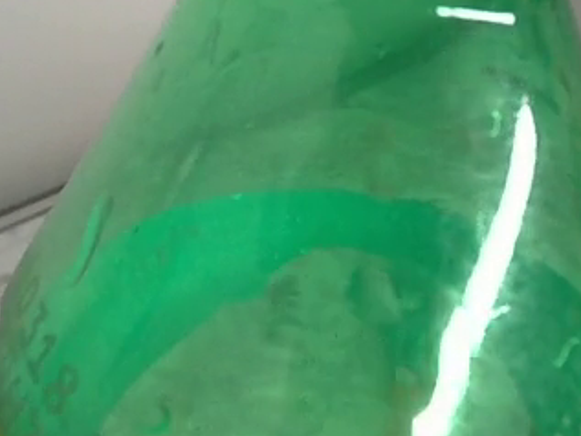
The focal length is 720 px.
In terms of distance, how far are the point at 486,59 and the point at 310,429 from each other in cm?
3.4

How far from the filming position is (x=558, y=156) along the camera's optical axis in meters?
0.063

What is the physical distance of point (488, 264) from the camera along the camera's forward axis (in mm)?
60

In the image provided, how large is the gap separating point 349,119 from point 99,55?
1.977 feet

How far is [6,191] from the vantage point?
661mm

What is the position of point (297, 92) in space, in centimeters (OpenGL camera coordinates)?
(0.1, 1.1, -6.3)

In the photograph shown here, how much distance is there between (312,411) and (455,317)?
1.4 centimetres

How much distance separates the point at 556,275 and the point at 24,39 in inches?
22.64

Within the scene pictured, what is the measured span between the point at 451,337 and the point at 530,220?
0.040ft

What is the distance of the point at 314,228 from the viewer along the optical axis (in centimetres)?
6.1

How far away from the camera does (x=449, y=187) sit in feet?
0.198

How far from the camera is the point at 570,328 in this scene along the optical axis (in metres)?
0.060

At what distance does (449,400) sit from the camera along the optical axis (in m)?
0.057

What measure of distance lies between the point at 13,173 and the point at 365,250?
0.647 meters

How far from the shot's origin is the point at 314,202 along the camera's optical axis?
6.1 centimetres

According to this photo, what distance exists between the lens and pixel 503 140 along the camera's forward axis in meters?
0.061

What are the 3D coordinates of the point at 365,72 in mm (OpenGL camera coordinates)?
(7, 13, -62)

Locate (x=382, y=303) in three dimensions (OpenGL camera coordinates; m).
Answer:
(0.007, -0.007, -0.059)
